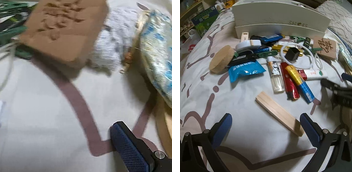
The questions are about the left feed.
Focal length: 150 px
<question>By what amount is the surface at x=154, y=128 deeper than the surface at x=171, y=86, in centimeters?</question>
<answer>2.0</answer>
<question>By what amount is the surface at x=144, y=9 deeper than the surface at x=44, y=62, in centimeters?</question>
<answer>8.0</answer>
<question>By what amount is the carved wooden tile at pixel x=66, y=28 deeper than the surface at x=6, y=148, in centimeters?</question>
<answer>2.1</answer>
